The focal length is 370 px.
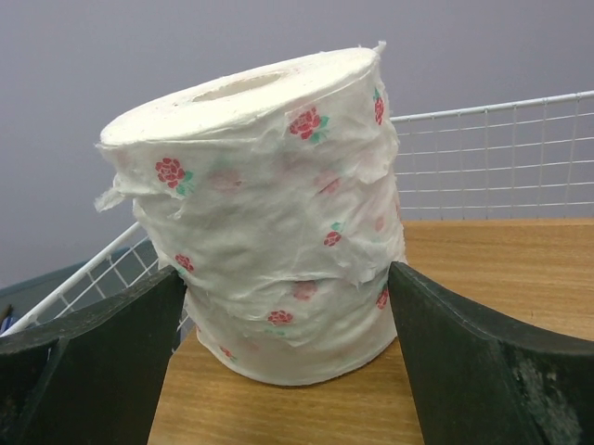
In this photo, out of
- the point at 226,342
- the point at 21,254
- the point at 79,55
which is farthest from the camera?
the point at 21,254

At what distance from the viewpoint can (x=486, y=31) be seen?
0.32 m

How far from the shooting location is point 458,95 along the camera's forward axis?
0.35 meters

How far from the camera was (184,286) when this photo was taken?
0.468 ft

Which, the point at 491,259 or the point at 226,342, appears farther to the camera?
the point at 491,259

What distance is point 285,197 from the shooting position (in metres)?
0.10

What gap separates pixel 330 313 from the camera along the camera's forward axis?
0.414 ft

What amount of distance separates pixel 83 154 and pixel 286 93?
0.49 metres

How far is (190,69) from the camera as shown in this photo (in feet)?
1.29

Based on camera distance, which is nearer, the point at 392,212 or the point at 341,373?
the point at 392,212

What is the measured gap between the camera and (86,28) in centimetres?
39.6

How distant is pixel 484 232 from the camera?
0.670 ft

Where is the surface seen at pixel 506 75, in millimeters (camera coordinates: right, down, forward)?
(194, -140, 337)

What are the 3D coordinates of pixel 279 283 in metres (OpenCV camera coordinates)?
(-0.006, 0.018, 0.114)

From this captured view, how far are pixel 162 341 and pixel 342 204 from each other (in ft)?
0.26

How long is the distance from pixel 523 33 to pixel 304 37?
19.8 centimetres

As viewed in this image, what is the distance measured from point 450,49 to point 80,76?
0.41m

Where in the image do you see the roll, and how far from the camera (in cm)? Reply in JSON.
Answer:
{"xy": [264, 213], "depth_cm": 10.1}
